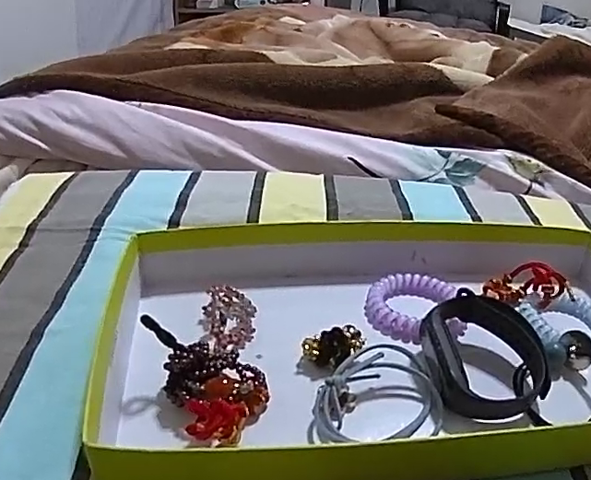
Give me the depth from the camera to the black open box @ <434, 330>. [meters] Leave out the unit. black open box not found
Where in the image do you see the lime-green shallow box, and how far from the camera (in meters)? <388, 469>, 0.186 meters
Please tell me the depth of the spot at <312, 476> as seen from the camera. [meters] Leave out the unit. 0.184
